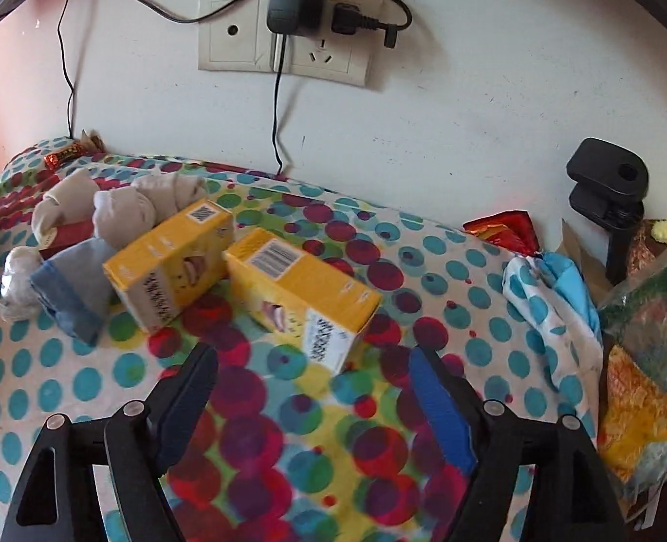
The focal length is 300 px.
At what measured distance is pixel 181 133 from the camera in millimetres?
284

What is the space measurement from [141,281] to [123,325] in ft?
0.186

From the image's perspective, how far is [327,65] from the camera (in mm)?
206

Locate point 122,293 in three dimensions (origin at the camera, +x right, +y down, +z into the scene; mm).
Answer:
(-114, 13, 133)

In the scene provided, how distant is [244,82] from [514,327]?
0.325m

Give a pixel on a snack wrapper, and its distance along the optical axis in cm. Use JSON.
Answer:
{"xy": [505, 229], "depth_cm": 26.3}

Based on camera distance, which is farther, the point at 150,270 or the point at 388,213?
the point at 388,213

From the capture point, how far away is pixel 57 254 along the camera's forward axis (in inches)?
5.38

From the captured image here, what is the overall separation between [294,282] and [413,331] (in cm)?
9.6

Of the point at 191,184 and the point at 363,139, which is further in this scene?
the point at 363,139

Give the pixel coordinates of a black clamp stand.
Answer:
(612, 199)

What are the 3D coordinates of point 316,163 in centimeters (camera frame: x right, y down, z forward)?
(-1.6, -10.7, 28.4)

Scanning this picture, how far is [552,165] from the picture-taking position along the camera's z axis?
8.51 inches

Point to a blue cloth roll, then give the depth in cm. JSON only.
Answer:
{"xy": [70, 286], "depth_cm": 13.4}

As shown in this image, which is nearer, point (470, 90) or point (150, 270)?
point (150, 270)

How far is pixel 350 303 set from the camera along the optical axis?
145mm

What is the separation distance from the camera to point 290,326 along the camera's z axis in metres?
0.161

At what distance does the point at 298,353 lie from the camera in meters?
0.175

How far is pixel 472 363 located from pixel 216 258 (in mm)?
188

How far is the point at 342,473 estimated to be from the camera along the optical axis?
13.0 cm
